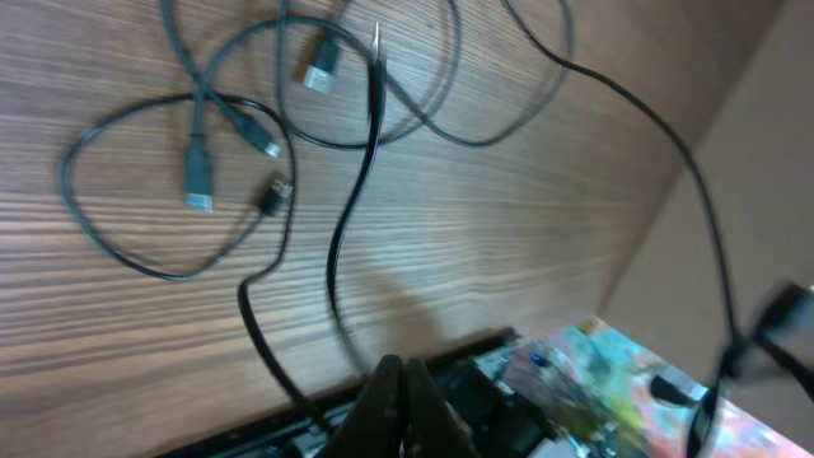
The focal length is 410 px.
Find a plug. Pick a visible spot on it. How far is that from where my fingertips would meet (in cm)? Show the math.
Where the fingertips would meet: at (403, 376), depth ~ 9.5 cm
Plug: at (318, 80), depth ~ 25.7 cm
Ahead = object depth - fingertip depth = 25.7 - 9.5 = 16.2 cm
Right of the fingertips ~ -5.5 cm
Down from the fingertips ~ -12.7 cm
Straight-line distance = sqrt(ahead**2 + right**2 + down**2) = sqrt(16.2**2 + (-5.5)**2 + (-12.7)**2) = 21.3 cm
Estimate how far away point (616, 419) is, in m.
2.305
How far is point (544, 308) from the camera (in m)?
0.704
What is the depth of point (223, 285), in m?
0.290
